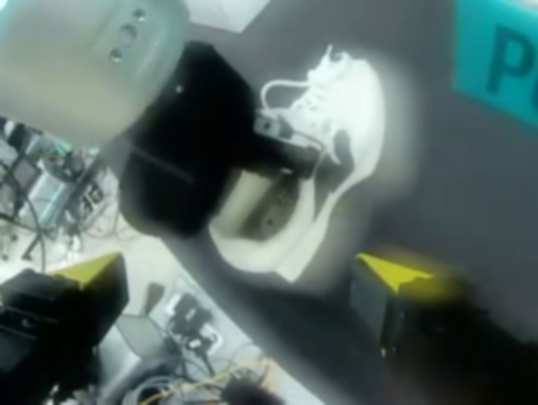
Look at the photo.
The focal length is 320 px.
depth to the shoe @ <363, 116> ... 33 cm.
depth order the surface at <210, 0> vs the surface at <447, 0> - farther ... The surface at <210, 0>.
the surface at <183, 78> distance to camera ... 14 cm.
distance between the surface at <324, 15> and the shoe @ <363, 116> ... 27 cm.
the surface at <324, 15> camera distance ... 47 cm.
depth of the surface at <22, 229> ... 207 cm.
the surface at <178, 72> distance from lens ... 14 cm.
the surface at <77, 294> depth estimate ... 7 cm.
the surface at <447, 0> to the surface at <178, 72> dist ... 49 cm.
